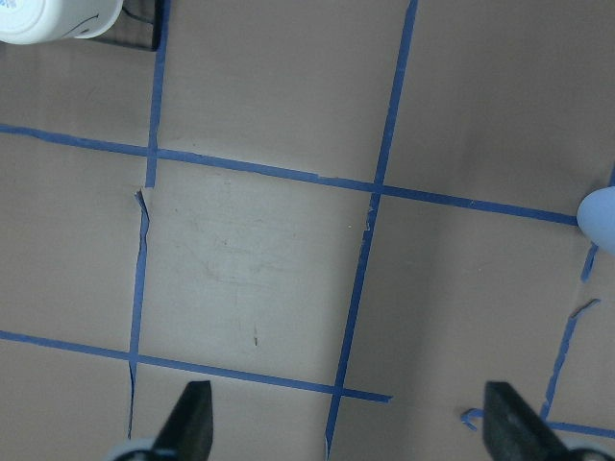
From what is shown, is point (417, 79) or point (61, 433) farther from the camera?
point (61, 433)

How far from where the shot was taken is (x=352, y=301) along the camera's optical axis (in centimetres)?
49.6

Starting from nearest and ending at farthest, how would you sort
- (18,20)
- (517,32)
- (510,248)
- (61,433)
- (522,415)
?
(522,415) → (18,20) → (517,32) → (510,248) → (61,433)

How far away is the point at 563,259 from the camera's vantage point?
480mm

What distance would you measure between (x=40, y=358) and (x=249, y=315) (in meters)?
0.254

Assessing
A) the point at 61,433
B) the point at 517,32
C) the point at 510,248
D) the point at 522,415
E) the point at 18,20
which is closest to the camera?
the point at 522,415

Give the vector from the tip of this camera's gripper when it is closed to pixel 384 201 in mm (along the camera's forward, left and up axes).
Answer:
(314, -67, 91)

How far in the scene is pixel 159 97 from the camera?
0.460m

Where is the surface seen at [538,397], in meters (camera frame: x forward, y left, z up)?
(0.512, -0.263, -0.190)

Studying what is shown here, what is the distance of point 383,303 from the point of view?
1.626 feet

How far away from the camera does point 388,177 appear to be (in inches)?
18.46

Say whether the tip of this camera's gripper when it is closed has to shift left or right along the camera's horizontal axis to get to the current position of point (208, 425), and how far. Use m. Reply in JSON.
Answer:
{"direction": "left", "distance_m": 0.045}

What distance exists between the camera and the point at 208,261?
492mm

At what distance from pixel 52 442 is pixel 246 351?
0.272 m

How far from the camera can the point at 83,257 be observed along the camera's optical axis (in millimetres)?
496

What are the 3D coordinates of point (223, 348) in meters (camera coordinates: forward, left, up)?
(0.512, 0.099, -0.133)

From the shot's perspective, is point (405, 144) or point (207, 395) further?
point (405, 144)

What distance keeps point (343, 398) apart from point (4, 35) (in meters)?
0.466

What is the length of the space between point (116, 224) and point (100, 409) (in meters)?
0.229

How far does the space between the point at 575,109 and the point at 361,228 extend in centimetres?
24.6

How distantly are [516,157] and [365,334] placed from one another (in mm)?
249

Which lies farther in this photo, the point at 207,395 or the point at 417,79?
the point at 417,79

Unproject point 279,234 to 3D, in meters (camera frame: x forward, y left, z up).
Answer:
(0.484, 0.034, -0.003)

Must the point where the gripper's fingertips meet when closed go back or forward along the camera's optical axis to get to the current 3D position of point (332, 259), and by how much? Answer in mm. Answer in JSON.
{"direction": "forward", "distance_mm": 328}

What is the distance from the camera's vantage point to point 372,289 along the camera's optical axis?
493mm

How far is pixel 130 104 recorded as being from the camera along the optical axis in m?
0.462

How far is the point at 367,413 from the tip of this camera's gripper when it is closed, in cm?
39.8
